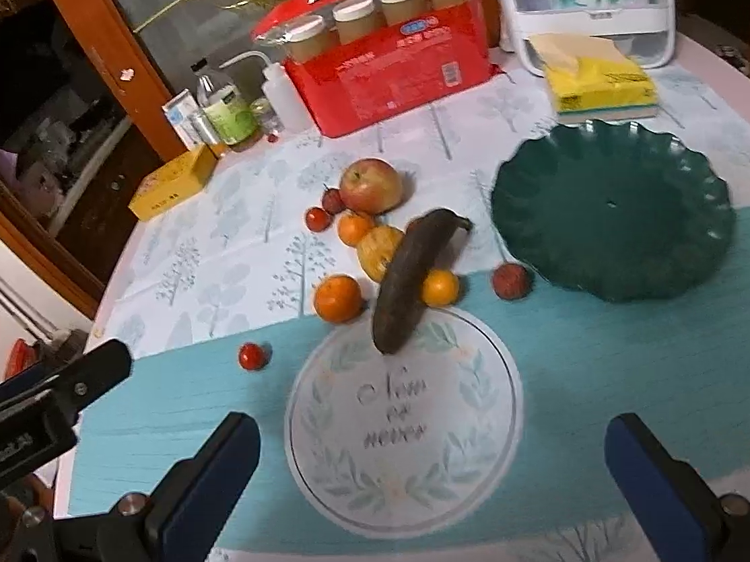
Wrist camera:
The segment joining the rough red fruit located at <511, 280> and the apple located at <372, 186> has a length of 18 cm.
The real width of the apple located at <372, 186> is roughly 7 cm.
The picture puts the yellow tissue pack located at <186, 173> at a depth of 62 cm.
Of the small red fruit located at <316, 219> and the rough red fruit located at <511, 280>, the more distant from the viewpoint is the small red fruit.
